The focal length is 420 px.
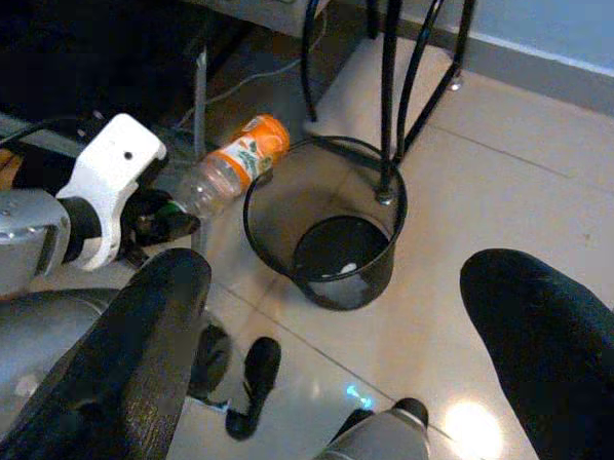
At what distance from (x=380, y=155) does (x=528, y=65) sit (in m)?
0.435

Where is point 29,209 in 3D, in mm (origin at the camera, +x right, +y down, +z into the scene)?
(-169, -12, 251)

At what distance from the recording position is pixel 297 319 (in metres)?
0.808

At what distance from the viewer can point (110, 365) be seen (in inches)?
2.41

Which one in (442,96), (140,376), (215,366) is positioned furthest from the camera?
(442,96)

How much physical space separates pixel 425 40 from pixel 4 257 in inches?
24.66

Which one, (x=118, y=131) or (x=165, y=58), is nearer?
(x=118, y=131)

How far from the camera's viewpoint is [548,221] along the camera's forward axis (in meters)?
0.778

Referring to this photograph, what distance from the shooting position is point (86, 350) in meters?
0.064

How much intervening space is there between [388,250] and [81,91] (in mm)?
460

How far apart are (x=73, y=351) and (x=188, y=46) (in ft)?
1.978

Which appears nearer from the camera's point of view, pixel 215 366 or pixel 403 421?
pixel 403 421

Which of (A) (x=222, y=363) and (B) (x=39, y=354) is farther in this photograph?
(A) (x=222, y=363)

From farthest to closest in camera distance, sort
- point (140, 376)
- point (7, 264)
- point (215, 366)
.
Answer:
point (215, 366) > point (7, 264) > point (140, 376)

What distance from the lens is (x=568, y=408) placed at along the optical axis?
0.068 meters

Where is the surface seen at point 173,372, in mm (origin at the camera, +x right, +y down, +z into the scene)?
(-25, 26, 76)

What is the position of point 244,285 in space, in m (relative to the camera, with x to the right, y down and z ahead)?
(-0.130, 0.117, 0.867)

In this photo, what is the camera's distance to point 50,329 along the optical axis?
288 mm

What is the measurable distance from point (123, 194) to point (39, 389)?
0.249 m

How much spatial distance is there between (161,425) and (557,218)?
862mm

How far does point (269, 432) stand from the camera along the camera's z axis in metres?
0.726

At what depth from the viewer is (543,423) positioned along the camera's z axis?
7.5cm

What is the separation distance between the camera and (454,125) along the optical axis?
919 mm
